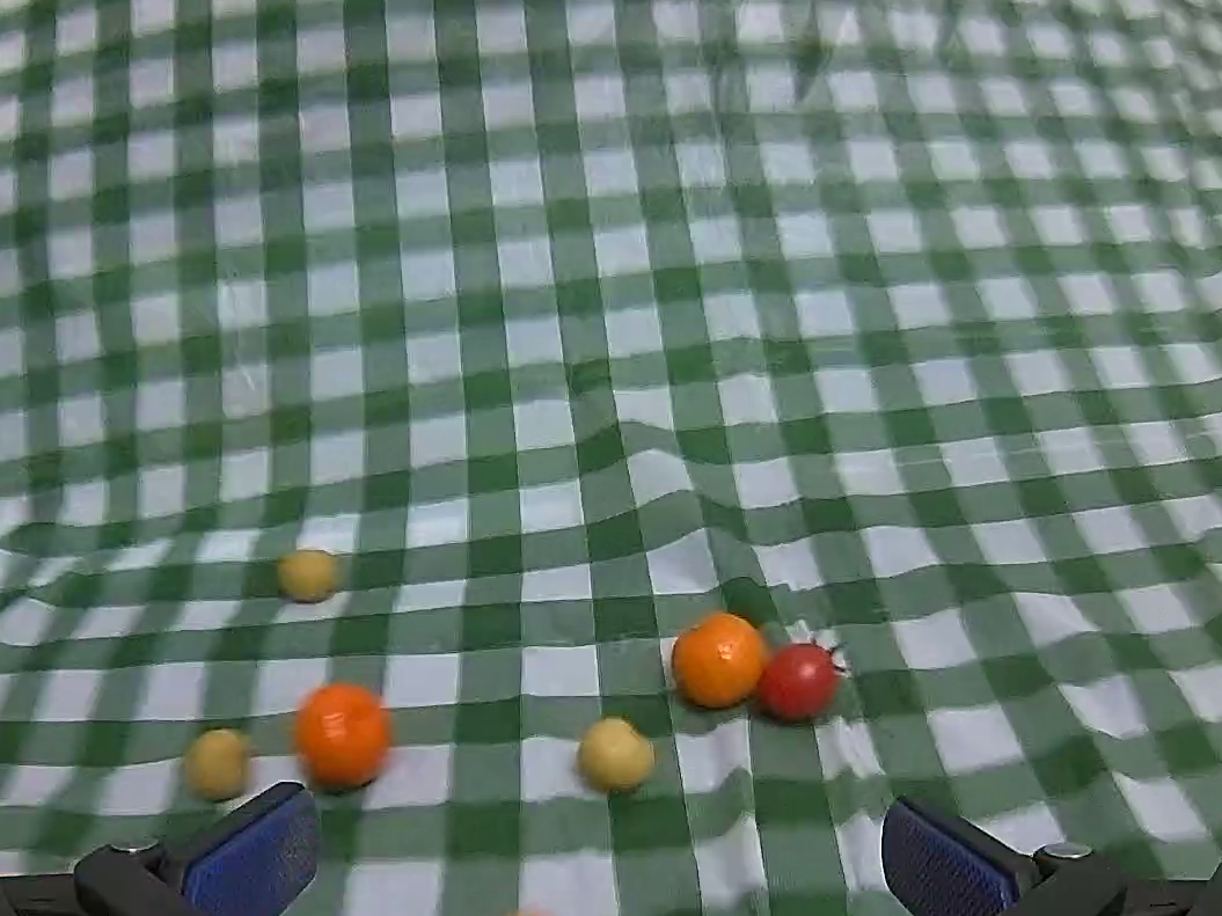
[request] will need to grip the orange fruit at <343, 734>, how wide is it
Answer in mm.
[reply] 39 mm
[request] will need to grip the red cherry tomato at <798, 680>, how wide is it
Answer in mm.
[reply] 30 mm
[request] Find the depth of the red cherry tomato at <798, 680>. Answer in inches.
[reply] 13.0 in
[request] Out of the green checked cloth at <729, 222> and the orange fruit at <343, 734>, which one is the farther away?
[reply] the green checked cloth
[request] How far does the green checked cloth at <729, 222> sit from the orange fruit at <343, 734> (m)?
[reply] 0.390 m
